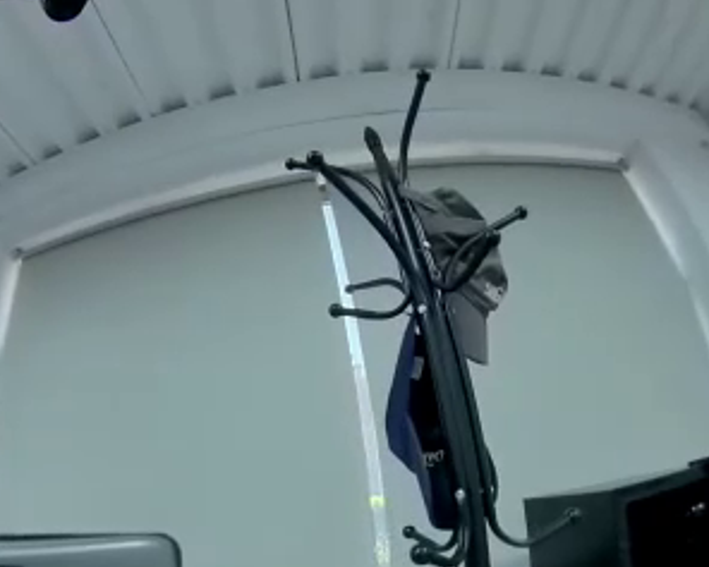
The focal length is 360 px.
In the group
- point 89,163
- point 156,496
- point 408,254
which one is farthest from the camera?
point 89,163

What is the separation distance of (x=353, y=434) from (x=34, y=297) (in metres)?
1.740

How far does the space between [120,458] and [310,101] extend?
5.908 feet

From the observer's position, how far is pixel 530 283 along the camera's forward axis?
1.584 m

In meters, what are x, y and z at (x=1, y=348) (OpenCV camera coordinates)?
(-1.761, 0.186, 1.284)

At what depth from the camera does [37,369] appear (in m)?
1.227

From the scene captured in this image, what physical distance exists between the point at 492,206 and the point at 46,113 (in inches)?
85.69

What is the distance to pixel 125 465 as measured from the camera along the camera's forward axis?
1.038 m

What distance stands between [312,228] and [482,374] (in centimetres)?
93.9

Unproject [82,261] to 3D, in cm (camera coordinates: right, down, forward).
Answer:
(-134.8, -20.1, 156.7)

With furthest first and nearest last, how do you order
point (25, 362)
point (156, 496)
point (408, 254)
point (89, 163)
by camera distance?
point (89, 163) → point (25, 362) → point (156, 496) → point (408, 254)

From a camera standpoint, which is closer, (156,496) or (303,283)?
(156,496)

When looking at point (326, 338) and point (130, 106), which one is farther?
point (130, 106)

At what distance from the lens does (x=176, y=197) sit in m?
1.704

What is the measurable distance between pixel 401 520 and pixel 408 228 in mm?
970

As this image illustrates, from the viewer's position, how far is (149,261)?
1.560m

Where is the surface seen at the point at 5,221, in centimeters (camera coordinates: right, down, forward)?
(-185.7, -51.8, 151.3)

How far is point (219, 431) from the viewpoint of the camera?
114.8 centimetres

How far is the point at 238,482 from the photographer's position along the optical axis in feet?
3.463

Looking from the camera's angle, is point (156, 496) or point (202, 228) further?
point (202, 228)

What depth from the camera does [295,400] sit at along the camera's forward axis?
4.059ft

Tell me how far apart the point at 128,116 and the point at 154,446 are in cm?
162.9

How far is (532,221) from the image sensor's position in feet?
5.846
